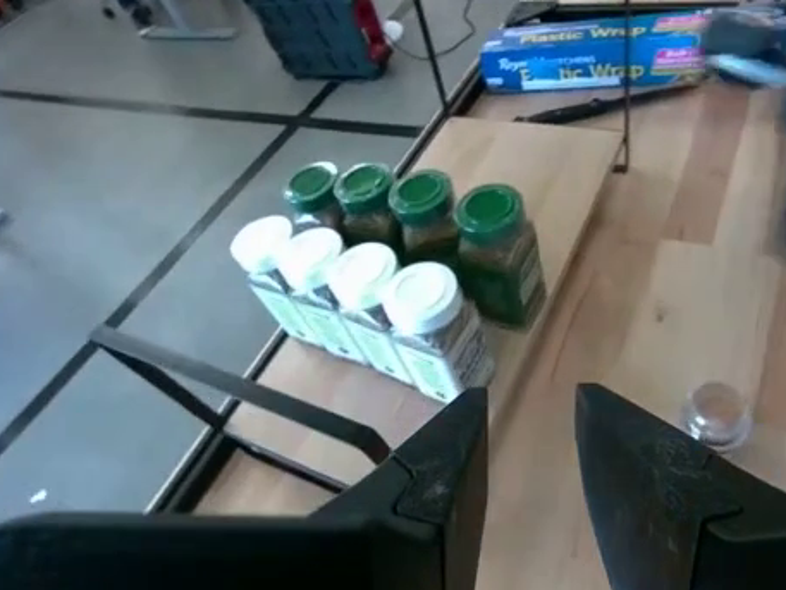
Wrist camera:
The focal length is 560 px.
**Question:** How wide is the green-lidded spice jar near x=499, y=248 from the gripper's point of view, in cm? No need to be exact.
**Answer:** approximately 6 cm

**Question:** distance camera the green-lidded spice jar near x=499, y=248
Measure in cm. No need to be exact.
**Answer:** approximately 36 cm

